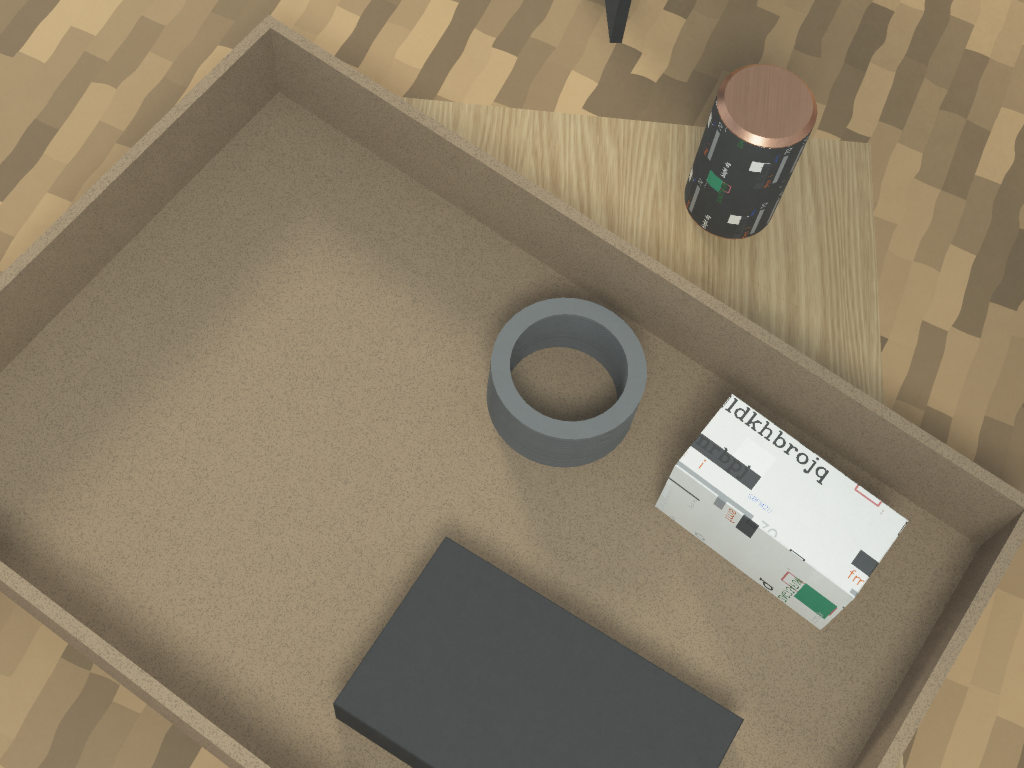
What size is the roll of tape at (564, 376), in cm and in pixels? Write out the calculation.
Actual span ≈ 10.9 cm
Edges: (533, 460), (593, 303)
Span in the image = √((593 − 533)² + (460 − 303)²) = 168 px
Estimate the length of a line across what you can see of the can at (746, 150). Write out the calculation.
Actual span ≈ 6.4 cm
Edges: (703, 133), (793, 169)
Span in the image = √((793 − 703)² + (169 − 133)²) = 97 px
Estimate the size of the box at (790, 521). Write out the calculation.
Actual span ≈ 12.8 cm
Edges: (689, 448), (867, 577)
Span in the image = √((867 − 689)² + (577 − 448)²) = 220 px
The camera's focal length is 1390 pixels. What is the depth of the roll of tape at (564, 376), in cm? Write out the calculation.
Depth = focal length × actual span ÷ span in the image = 1390 × 10.9 ÷ 168 = 90.2 cm
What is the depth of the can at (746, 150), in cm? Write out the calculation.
Depth = focal length × actual span ÷ span in the image = 1390 × 6.4 ÷ 97 = 91.7 cm
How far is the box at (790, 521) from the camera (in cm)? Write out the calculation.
Depth = focal length × actual span ÷ span in the image = 1390 × 12.8 ÷ 220 = 80.9 cm
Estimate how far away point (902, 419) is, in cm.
85.9
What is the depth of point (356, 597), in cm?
86.0
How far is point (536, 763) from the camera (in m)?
0.784
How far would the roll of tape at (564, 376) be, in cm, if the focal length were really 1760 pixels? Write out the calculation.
Depth = focal length × actual span ÷ span in the image = 1760 × 10.9 ÷ 168 = 114.2 cm
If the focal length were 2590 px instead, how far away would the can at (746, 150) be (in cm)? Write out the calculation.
Depth = focal length × actual span ÷ span in the image = 2590 × 6.4 ÷ 97 = 170.9 cm
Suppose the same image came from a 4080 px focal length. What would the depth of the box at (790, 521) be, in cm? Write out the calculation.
Depth = focal length × actual span ÷ span in the image = 4080 × 12.8 ÷ 220 = 237.4 cm
